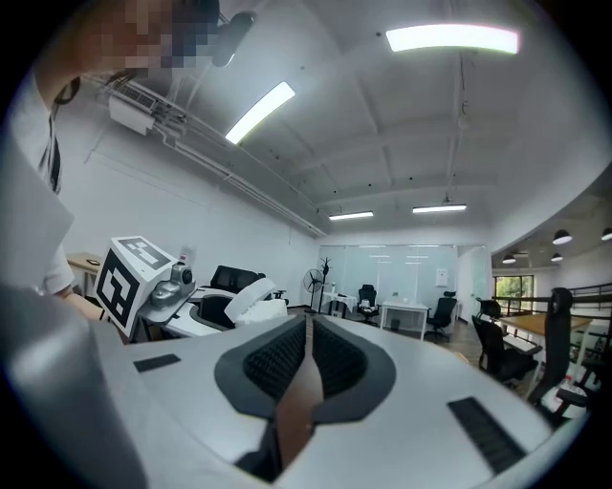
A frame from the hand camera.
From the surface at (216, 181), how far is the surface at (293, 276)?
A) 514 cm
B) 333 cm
B
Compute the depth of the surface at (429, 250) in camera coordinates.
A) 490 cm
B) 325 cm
B
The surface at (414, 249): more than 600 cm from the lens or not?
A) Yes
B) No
B
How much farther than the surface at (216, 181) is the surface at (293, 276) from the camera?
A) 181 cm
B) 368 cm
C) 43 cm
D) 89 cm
A
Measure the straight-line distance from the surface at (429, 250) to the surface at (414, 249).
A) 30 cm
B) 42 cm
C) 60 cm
B
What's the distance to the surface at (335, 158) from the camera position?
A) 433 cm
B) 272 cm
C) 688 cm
B
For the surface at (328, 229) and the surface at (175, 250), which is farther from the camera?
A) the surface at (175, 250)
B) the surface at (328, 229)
B
